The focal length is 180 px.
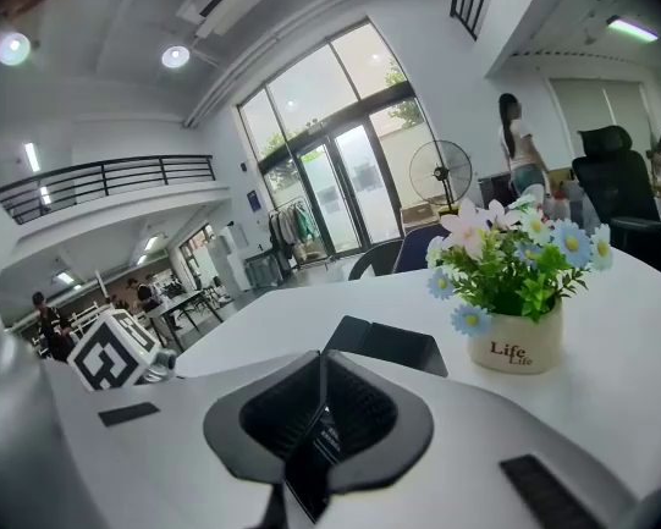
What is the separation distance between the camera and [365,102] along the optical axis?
2638mm

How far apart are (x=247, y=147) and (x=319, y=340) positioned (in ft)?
15.570

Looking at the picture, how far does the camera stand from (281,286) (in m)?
3.609

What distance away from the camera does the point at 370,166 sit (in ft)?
10.184

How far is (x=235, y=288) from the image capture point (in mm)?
4519

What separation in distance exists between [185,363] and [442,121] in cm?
378.5

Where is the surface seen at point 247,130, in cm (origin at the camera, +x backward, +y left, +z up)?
(-362.4, 197.8, 323.1)

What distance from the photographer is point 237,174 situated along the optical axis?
3.851 metres

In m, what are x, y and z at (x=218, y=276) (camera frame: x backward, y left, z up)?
(-4.967, 3.325, -0.369)

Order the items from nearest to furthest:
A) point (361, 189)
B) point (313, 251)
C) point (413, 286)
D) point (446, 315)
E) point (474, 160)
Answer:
point (446, 315) < point (413, 286) < point (474, 160) < point (361, 189) < point (313, 251)

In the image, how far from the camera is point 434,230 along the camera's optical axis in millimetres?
608

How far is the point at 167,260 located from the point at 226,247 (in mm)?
2452

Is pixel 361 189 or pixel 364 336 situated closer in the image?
pixel 364 336

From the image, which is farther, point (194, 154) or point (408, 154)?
point (194, 154)

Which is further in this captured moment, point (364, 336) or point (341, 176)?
point (341, 176)

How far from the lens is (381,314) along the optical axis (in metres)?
0.374

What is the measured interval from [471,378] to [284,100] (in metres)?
4.818

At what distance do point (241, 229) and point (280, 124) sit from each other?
8.670ft

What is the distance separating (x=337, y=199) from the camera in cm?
353.4

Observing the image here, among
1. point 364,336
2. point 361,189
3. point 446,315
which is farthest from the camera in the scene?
point 361,189

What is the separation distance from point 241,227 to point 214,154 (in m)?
2.133

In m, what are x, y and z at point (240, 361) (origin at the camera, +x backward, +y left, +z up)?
(-0.380, 0.211, -0.228)

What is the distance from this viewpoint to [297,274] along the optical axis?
4.034 meters
